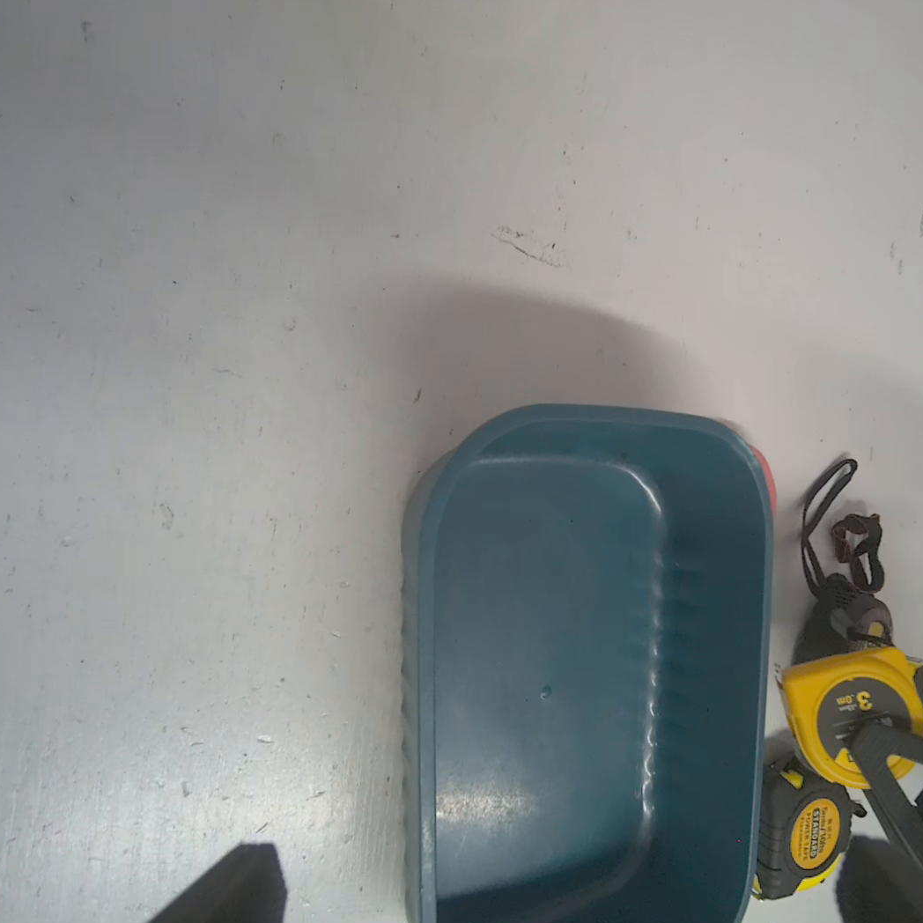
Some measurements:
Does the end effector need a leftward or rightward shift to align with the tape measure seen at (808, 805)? right
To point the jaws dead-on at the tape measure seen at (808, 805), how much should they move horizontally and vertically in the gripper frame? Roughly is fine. 18 centimeters to the right, then 22 centimeters down
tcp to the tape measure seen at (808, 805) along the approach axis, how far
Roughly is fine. 18 centimeters
